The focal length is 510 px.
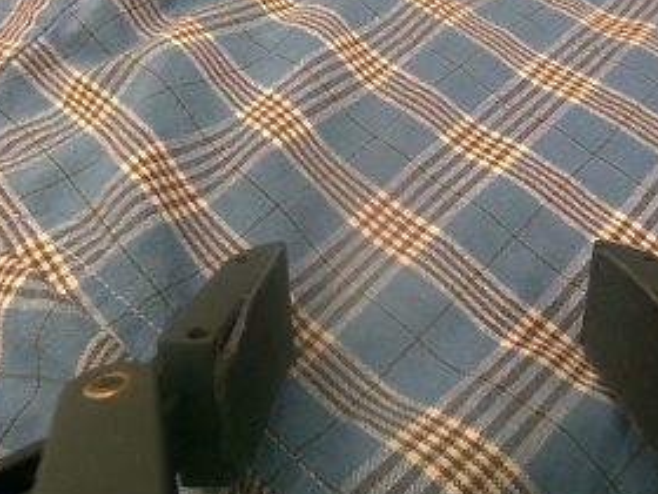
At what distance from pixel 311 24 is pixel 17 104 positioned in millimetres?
93

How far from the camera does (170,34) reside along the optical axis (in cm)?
17.4

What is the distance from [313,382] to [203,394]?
0.121ft

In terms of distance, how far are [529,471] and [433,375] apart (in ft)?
0.095

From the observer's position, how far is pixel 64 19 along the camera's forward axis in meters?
0.173

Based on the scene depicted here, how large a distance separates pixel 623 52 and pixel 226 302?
15.3 cm

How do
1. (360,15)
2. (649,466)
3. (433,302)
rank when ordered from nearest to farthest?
(649,466) < (433,302) < (360,15)

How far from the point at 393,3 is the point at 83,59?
10.3 cm

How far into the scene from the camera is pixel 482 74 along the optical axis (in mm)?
158

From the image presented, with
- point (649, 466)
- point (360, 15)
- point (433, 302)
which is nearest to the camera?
point (649, 466)

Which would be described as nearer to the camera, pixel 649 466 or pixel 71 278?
pixel 649 466

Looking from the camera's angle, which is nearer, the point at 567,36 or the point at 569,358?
the point at 569,358

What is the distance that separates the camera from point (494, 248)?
0.128m

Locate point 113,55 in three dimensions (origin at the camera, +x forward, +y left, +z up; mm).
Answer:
(172, 68, 62)

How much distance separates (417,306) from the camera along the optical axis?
0.409 feet

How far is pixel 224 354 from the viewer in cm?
7.3

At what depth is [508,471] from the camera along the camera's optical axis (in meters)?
0.100

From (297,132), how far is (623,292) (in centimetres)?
10.1

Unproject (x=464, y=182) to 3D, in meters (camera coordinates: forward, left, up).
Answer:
(0.138, -0.038, 0.018)

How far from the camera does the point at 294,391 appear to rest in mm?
99

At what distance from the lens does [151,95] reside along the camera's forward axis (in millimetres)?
158

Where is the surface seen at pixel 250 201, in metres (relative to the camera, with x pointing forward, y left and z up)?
(0.143, 0.021, 0.012)
